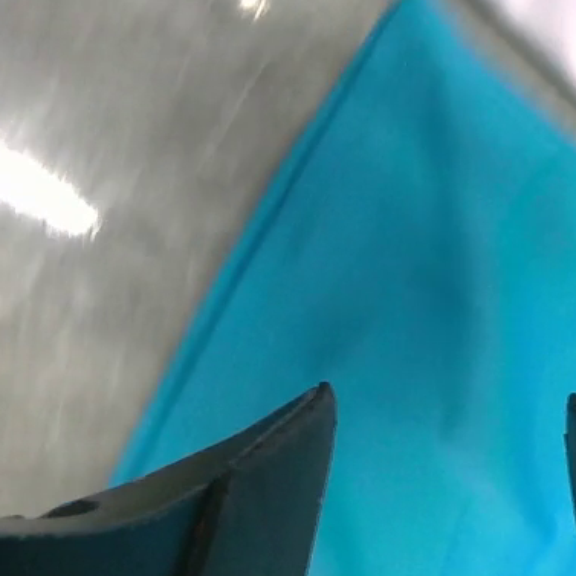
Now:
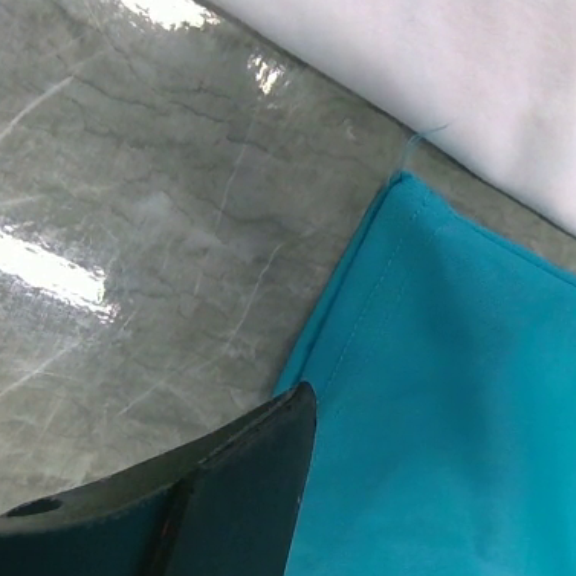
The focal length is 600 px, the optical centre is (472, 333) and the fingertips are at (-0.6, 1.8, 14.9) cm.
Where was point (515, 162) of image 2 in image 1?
[531, 1]
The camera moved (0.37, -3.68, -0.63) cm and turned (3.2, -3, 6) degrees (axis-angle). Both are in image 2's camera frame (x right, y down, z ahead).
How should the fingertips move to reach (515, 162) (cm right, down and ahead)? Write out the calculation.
Same point in image 1: (531, 1)
Lens distortion: small
Corrected for the turn = (531, 1) rotated by (-3.2, 3, -6) degrees = (528, 36)
Parallax in y = 36 − 162 = -126 px
Pixels from centre = 36 − 333 = -297 px
Depth = (focal length × move down − pixels from centre × move ahead) / parallax = (600 × (-3.68) − (-297) × (-0.63)) / (-126) = (-2208 − 187.11) / (-126) = -2395.11 / (-126) = 19.0 cm
Right of the camera = (x − centre x) × depth / focal length = (515 − 472) × 19.0 / 600 = 1.4 cm
Down from the camera = (y − centre y) × depth / focal length = (162 − 333) × 19.0 / 600 = -5.4 cm
From the fingertips = (right, down, depth) − fingertips = (1.4, -5.4, 19.0) − (-0.6, 1.8, 14.9) = (2.0, -7.2, 4.1) cm
Between the fingers? no
